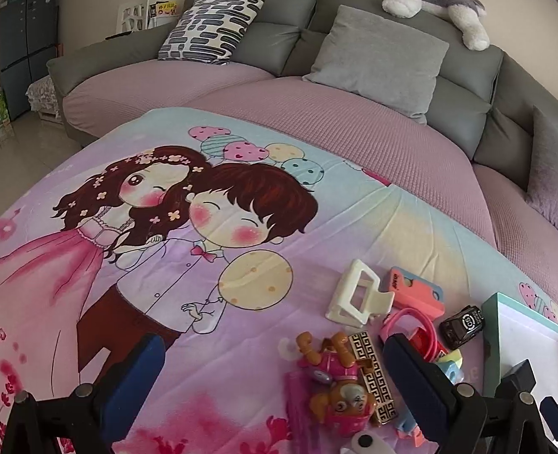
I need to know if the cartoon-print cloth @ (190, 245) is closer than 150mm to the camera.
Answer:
No
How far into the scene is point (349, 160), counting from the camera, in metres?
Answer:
0.420
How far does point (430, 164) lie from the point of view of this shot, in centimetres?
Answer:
47.1
